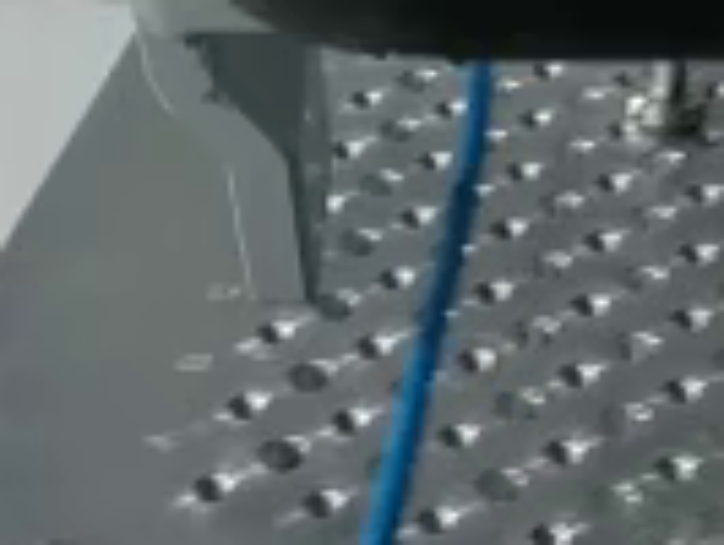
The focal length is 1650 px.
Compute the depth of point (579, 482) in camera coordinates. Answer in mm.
297mm.
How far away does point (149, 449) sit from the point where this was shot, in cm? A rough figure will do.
31cm.
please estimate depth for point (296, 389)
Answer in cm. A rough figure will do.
32cm.
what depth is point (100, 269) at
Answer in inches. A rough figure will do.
14in.
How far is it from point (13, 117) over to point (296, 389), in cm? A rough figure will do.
126cm.
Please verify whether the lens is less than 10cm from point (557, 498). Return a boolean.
False
